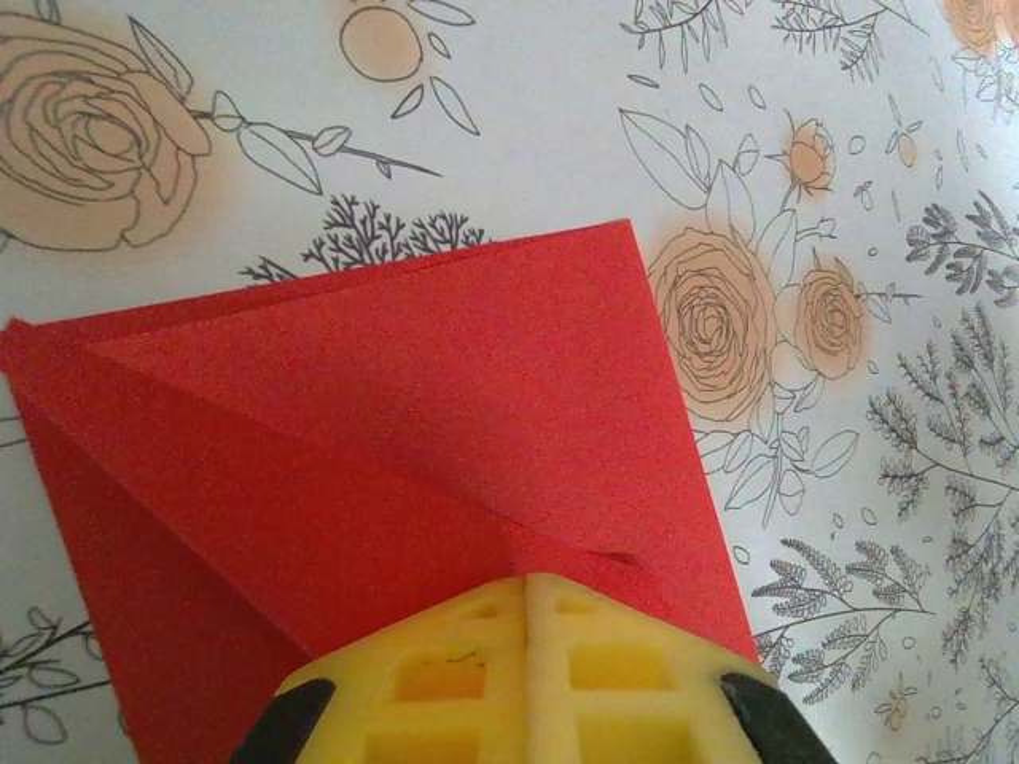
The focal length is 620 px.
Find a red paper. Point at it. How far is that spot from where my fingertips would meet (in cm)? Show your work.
Where the fingertips would meet: at (527, 609), depth ≈ 9.4 cm
Red paper: at (284, 465), depth ≈ 7.5 cm
Ahead = object depth - fingertip depth = 7.5 - 9.4 = -1.9 cm
Right of the fingertips ≈ -3.0 cm
Down from the fingertips ≈ -2.4 cm
Total distance = √(ahead² + right² + down²) = √((-1.9)² + (-3.0)² + (-2.4)²) = 4.3 cm
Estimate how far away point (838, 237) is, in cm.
15.0
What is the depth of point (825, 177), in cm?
14.8
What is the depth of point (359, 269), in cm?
8.6
